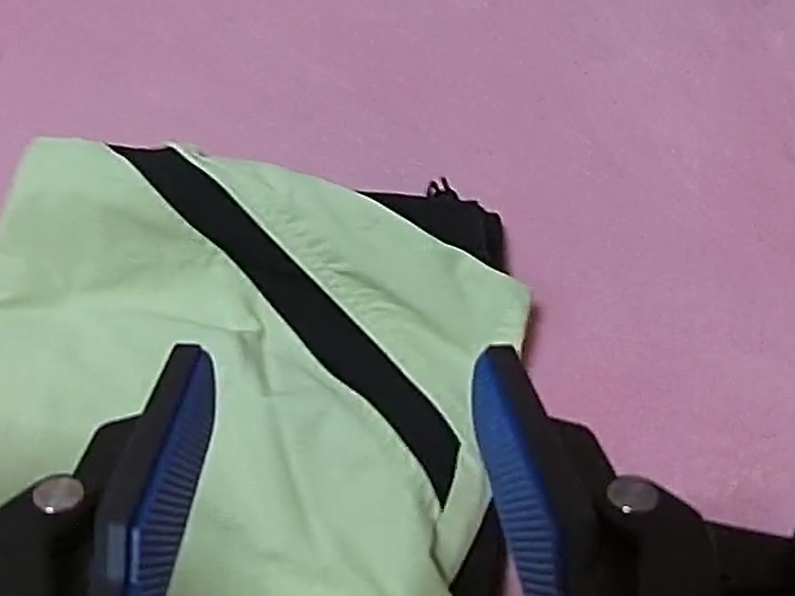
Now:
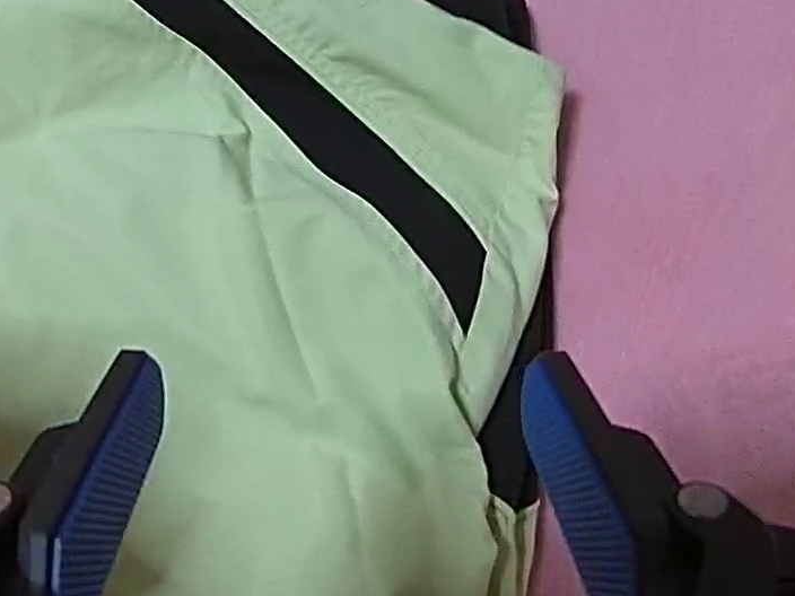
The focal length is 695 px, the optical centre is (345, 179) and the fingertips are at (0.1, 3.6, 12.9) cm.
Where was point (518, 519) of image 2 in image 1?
out of view
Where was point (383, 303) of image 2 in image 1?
[376, 485]
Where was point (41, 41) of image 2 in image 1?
[76, 223]
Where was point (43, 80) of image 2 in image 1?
[76, 258]
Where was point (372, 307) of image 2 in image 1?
[367, 488]
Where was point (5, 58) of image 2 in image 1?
[40, 233]
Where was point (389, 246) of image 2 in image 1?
[382, 438]
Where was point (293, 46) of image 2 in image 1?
[304, 258]
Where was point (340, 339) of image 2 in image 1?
[340, 513]
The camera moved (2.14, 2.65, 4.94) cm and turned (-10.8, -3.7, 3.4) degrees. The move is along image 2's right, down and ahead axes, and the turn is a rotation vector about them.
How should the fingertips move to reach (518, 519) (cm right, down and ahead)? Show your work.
In image 1: out of view, so can't triangulate
Depth by eye ≈ 19.9 cm
Right of the camera ≈ 5.6 cm
Down from the camera ≈ 10.9 cm
From the fingertips = (right, down, depth) - fingertips = (5.6, 10.9, 19.9) - (0.1, 3.6, 12.9) = (5.5, 7.3, 7.0) cm
Would the fingertips close on that exact spot? no
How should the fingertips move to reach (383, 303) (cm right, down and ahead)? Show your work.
In image 1: (376, 485)
Lens distortion: too large to triangulate
Depth by eye ≈ 23.3 cm
Right of the camera = (x - centre x) · depth / focal length = (383 - 345) · 23.3 / 695 = 1.3 cm
Down from the camera = (y - centre y) · depth / focal length = (303 - 179) · 23.3 / 695 = 4.2 cm
From the fingertips = (right, down, depth) - fingertips = (1.3, 4.2, 23.3) - (0.1, 3.6, 12.9) = (1.2, 0.6, 10.4) cm
Would the fingertips close on that exact spot? no
